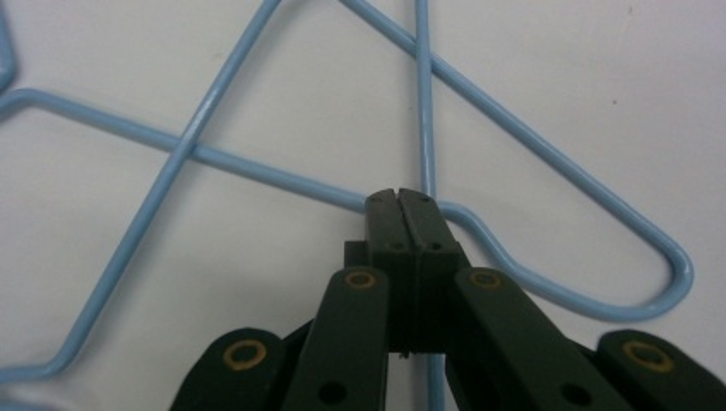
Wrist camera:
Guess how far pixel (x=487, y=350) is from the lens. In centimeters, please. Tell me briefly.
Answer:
Close to 5.3 centimetres.
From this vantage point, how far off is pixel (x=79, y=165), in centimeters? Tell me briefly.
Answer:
Roughly 11.7 centimetres.
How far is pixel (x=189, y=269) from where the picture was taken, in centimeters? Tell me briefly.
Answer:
11.1 centimetres from the camera.
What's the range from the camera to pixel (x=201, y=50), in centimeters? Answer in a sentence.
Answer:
It's 12.8 centimetres away.
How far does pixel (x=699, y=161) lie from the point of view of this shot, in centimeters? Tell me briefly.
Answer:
12.4 centimetres from the camera.
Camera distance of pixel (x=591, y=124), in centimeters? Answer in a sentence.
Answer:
It's roughly 12.6 centimetres from the lens.
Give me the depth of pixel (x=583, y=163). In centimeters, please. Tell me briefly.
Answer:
Roughly 12.2 centimetres.
